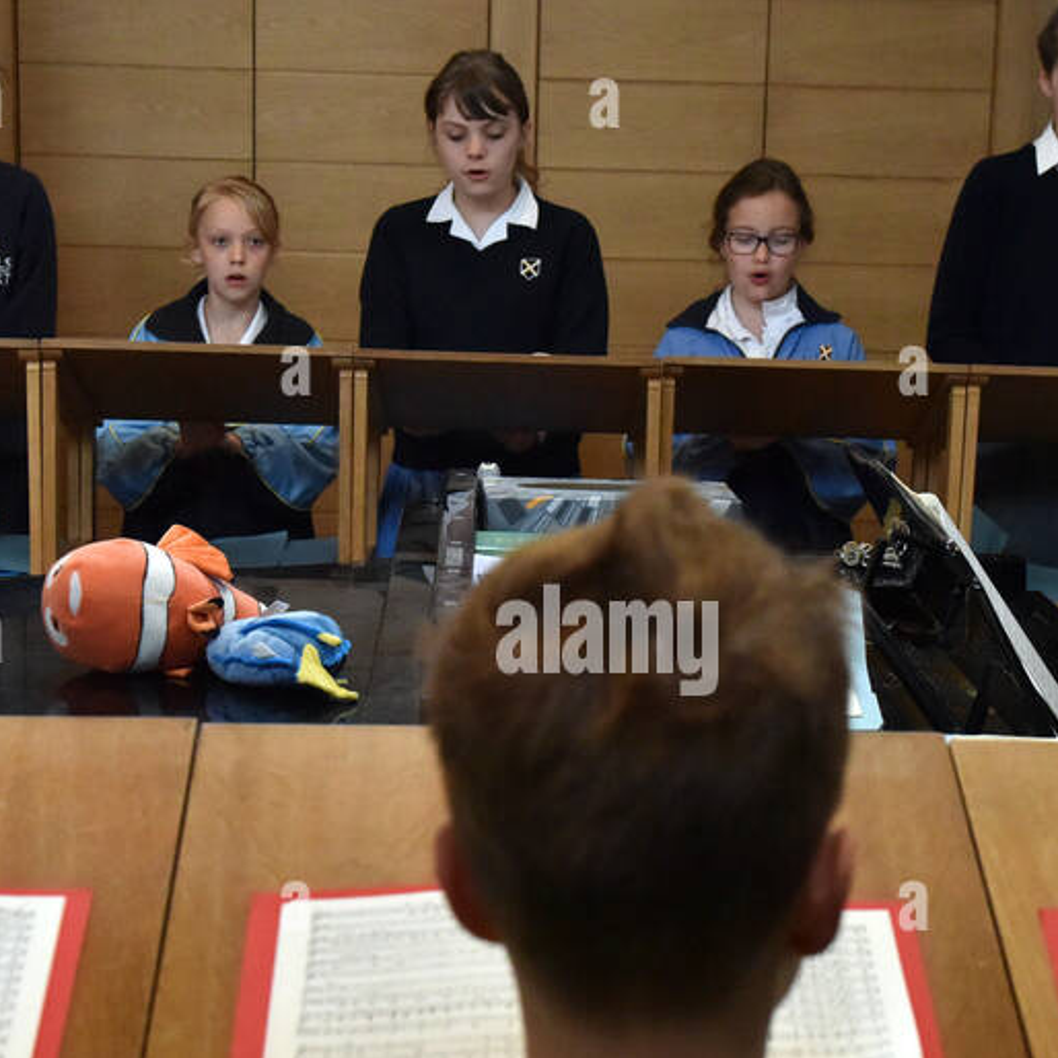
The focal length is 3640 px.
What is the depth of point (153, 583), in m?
3.174
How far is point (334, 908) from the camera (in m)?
2.301
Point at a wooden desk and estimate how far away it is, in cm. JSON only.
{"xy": [385, 847], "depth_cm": 236.1}
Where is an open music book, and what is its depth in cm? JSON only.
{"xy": [457, 1040], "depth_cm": 218.8}
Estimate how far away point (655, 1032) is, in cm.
181.0
